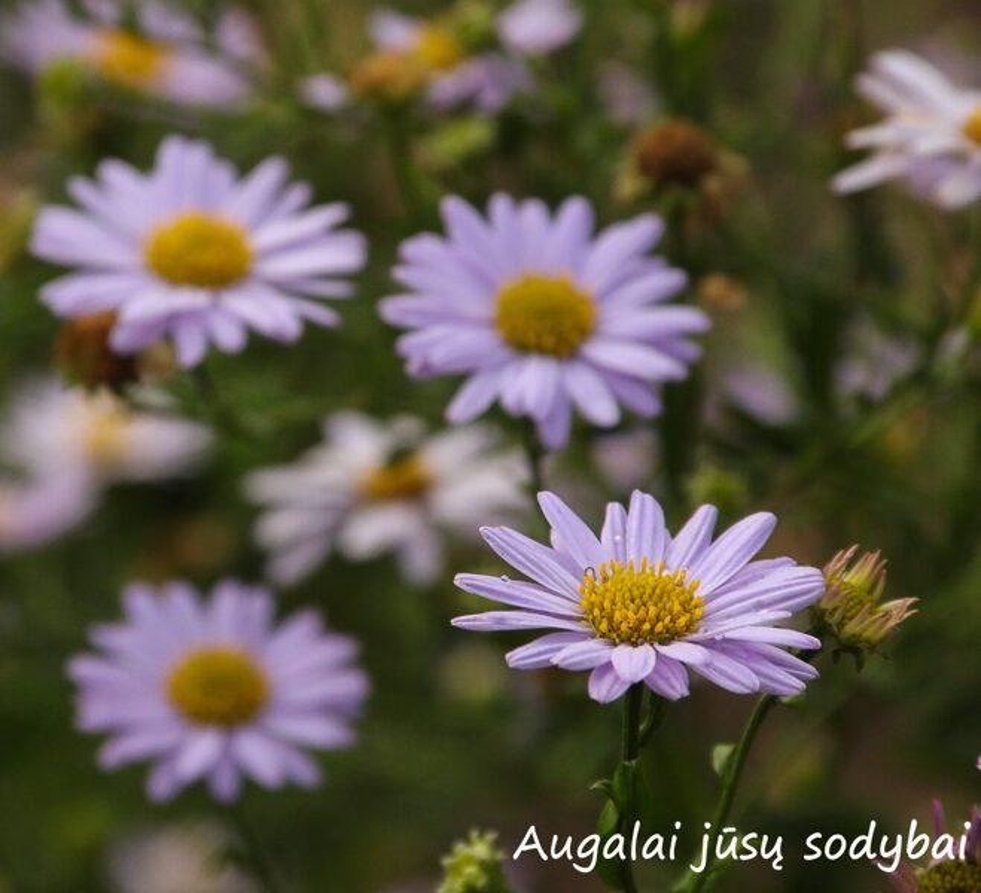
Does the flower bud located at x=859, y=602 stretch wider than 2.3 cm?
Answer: No
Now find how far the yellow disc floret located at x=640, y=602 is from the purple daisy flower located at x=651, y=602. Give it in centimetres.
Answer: Around 0.1 cm
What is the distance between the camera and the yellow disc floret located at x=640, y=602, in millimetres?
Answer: Around 247 mm
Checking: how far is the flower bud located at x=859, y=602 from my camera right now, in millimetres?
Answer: Around 249 mm
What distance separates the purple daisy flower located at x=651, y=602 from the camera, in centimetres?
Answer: Around 24.8 cm
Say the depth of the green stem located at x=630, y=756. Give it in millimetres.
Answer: Around 244 mm
